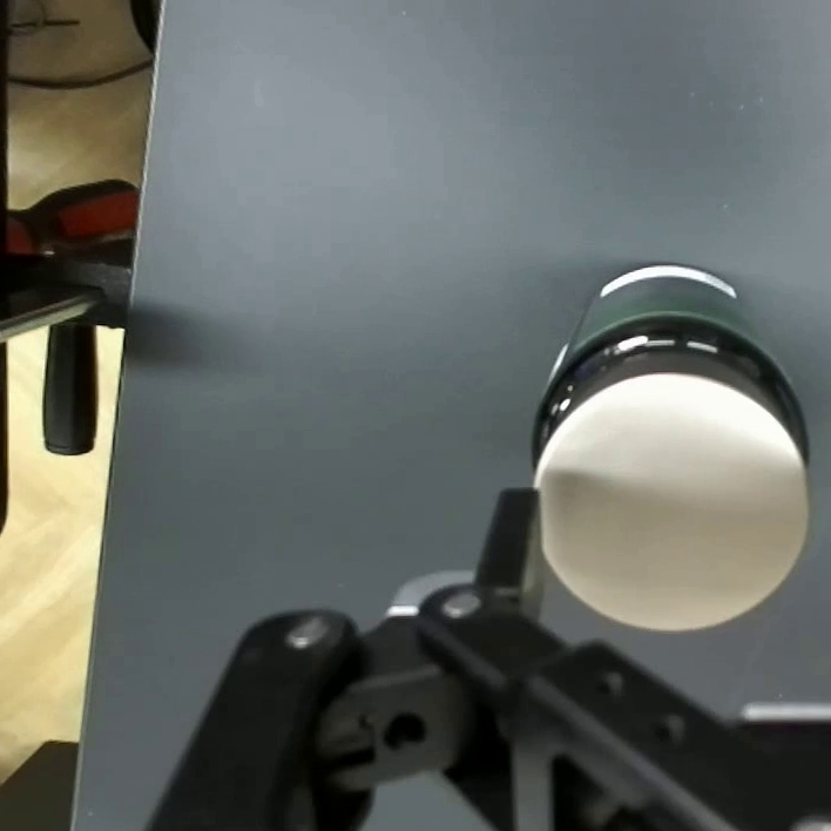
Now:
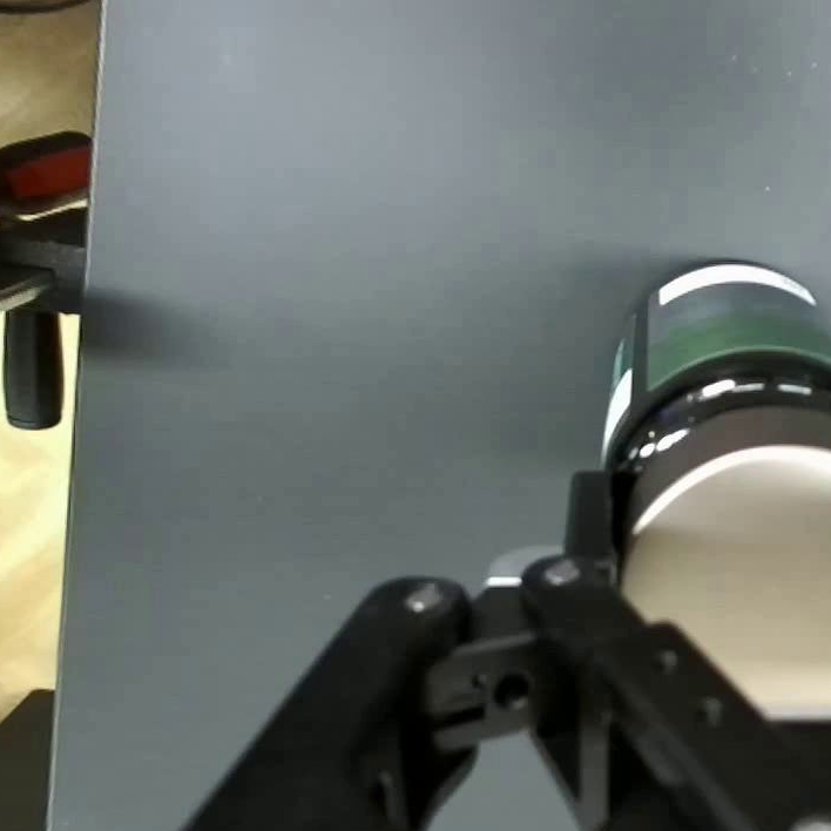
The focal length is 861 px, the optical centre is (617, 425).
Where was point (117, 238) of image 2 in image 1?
[161, 258]
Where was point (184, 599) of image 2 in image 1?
[207, 589]
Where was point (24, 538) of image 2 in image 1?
[44, 586]
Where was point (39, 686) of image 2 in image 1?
[51, 737]
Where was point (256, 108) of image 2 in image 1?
[283, 142]
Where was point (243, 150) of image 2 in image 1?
[271, 179]
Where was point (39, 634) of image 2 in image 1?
[55, 683]
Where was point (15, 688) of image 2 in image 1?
[28, 740]
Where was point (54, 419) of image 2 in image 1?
[88, 446]
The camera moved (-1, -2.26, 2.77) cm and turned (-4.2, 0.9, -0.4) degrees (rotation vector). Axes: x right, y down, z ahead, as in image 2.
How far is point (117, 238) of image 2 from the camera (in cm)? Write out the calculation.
In image 1: (161, 258)
Lens distortion: small
Without the rotation = (161, 258) rotated by (4.2, -0.9, 0.4) degrees = (137, 186)
Parallax in y = 186 − 238 = -52 px
Pixels from centre = 186 − 425 = -239 px
Depth = (focal length × move down − pixels from centre × move ahead) / parallax = (861 × (-2.26) − (-239) × 2.77) / (-52) = (-1945.86 − (-662.03)) / (-52) = -1283.83 / (-52) = 24.7 cm
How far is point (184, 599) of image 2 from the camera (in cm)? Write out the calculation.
In image 1: (207, 589)
Lens distortion: small
Without the rotation = (207, 589) rotated by (4.2, -0.9, 0.4) degrees = (194, 522)
Parallax in y = 522 − 599 = -77 px
Pixels from centre = 522 − 425 = 97 px
Depth = (focal length × move down − pixels from centre × move ahead) / parallax = (861 × (-2.26) − 97 × 2.77) / (-77) = (-1945.86 − 268.69) / (-77) = -2214.55 / (-77) = 28.8 cm
